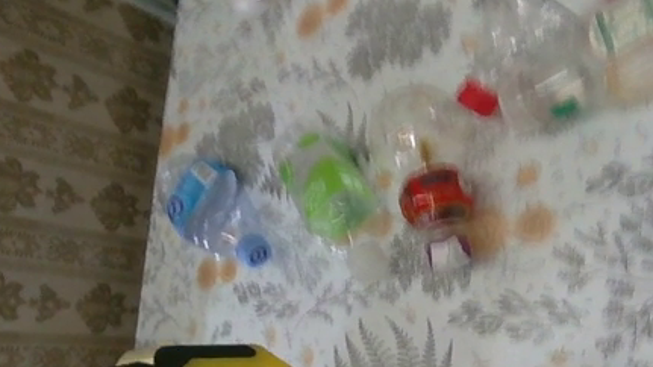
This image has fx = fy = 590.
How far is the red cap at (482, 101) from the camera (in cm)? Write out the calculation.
True size ≈ 3.2 cm
Edges: (461, 89), (498, 110)
Size in pixels = √((498 − 461)² + (110 − 89)²) = 43 px
Depth = focal length × true size / size in pixels = 590 × 3.2 / 43 = 43.9 cm
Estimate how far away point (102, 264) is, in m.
0.813
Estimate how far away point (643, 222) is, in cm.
38.4
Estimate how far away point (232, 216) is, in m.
0.664
